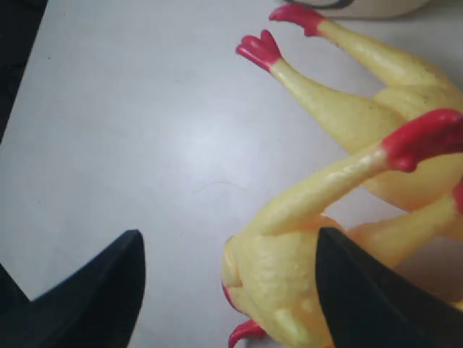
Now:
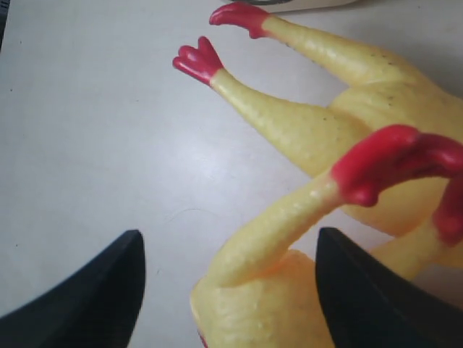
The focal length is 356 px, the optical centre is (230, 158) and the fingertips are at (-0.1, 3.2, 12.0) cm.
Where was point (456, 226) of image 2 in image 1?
out of view
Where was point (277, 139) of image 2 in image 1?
[326, 121]
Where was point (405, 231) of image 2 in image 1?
[419, 207]
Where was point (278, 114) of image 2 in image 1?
[329, 101]
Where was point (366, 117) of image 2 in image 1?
[403, 110]
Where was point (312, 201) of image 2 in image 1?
[361, 166]
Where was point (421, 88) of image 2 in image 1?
[451, 93]
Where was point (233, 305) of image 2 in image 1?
[273, 249]
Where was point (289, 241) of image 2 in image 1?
[331, 200]
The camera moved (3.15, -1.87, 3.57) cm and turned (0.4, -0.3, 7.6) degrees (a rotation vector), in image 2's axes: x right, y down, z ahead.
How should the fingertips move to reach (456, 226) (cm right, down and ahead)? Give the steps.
In image 1: out of view, so can't triangulate
Estimated depth ≈ 12.4 cm
Right of the camera = (x - centre x) · depth / focal length = (456 - 230) · 12.4 / 356 = 7.9 cm
Down from the camera = (y - centre y) · depth / focal length = (226 - 158) · 12.4 / 356 = 2.4 cm
From the fingertips = (right, down, depth) - fingertips = (7.9, 2.4, 12.4) - (-0.1, 3.2, 12.0) = (8.0, -0.8, 0.4) cm
Is that point where the fingertips would close? no
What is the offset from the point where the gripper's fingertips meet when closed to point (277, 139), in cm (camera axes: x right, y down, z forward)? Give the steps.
In image 1: (326, 121)
Lens distortion: small
Without the rotation = (326, 121) rotated by (-0.4, 0.3, -7.6) degrees = (322, 111)
Disparity in x = 322 - 277 = 45 px
Pixels from centre = 322 - 230 = 92 px
Depth = (focal length · move right - pixels from centre · move ahead) / disparity = (356 · 3.15 - 92 · 3.57) / 45 = (1121.4 - 328.44) / 45 = 792.96 / 45 = 17.6 cm
Right of the camera = (x - centre x) · depth / focal length = (277 - 230) · 17.6 / 356 = 2.3 cm
Down from the camera = (y - centre y) · depth / focal length = (139 - 158) · 17.6 / 356 = -0.9 cm
From the fingertips = (right, down, depth) - fingertips = (2.3, -0.9, 17.6) - (-0.1, 3.2, 12.0) = (2.4, -4.1, 5.6) cm
Is that point where the fingertips would close? no
